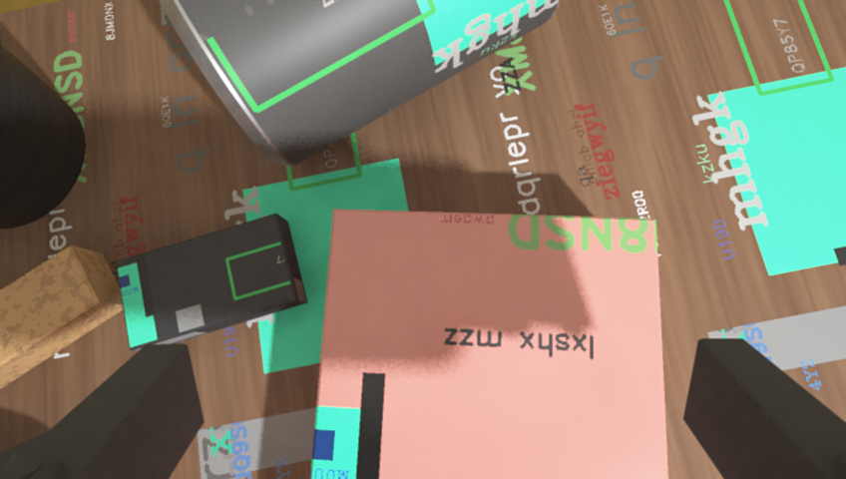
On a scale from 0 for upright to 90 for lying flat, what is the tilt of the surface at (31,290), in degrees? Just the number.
90
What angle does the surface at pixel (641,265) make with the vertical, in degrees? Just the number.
90
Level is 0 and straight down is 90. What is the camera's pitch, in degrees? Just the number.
78
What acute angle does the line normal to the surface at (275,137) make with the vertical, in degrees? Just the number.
73
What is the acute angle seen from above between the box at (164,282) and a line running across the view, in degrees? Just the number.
16
